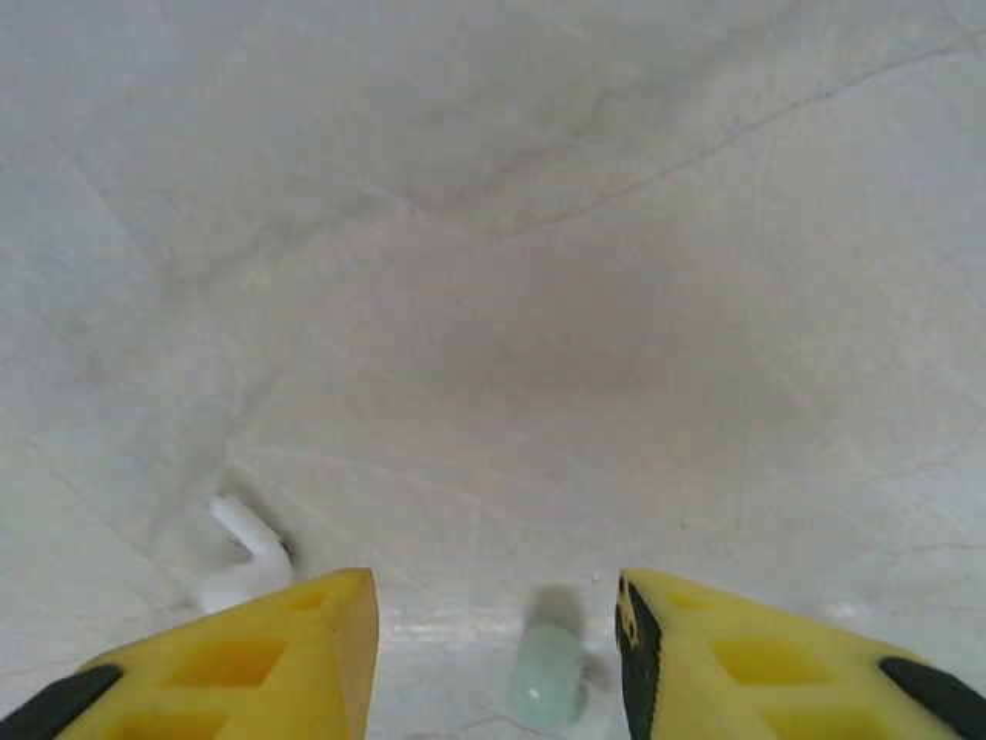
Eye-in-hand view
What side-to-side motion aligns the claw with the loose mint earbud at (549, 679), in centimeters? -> right by 1.3 cm
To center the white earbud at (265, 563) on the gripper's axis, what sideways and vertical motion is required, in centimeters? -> left by 5.2 cm; down by 2.8 cm
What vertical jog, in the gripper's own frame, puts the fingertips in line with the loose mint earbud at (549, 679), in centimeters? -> down by 5.1 cm
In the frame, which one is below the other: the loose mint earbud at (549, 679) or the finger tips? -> the loose mint earbud at (549, 679)
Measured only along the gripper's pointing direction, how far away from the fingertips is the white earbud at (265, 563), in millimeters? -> 37 mm
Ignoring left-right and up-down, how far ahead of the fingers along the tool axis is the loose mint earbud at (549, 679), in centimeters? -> 2.5 cm
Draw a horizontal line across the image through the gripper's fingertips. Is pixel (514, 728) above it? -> no
